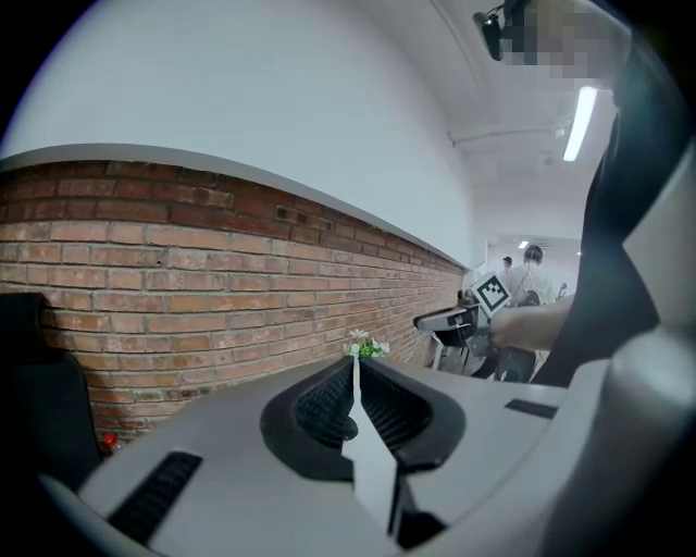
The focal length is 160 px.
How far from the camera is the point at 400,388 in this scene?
68mm

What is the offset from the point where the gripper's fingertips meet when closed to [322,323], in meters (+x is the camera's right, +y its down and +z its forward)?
(-0.123, 0.139, 0.558)

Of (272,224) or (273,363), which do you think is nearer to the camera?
(272,224)

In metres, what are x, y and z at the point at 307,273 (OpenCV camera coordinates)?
(-0.158, -0.015, 0.596)

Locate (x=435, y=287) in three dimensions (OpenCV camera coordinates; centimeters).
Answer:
(90.0, 10.6, 161.4)

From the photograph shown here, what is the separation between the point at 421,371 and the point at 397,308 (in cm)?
105.9

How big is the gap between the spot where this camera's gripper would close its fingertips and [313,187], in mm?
443

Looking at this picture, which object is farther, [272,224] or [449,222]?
[449,222]

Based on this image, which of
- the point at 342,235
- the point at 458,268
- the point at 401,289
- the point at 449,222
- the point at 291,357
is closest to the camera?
the point at 291,357

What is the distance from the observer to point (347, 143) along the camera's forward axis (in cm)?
46.7

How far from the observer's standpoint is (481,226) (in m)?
2.475

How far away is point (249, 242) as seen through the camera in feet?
1.460

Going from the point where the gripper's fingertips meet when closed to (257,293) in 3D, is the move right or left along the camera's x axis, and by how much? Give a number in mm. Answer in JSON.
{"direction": "left", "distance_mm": 301}

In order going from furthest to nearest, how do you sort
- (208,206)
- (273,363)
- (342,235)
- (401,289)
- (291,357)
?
(401,289), (342,235), (291,357), (273,363), (208,206)

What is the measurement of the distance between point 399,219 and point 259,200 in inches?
23.15

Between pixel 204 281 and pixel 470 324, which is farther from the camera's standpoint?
pixel 204 281

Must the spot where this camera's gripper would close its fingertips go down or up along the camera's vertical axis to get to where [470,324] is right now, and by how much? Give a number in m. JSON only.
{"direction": "down", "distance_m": 0.036}

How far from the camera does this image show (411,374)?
0.256ft

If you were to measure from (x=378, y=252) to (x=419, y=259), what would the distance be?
1.739 ft

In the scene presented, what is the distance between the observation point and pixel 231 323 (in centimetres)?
42.7

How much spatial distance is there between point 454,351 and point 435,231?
2355 mm

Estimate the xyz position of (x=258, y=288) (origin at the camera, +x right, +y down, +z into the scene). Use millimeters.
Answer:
(-290, 35, 480)

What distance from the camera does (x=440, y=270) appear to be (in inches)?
66.03

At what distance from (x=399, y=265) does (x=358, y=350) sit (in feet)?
2.054

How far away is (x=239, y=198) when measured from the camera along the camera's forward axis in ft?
1.324

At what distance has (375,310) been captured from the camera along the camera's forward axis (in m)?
0.915

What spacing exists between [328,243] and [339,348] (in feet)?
1.617
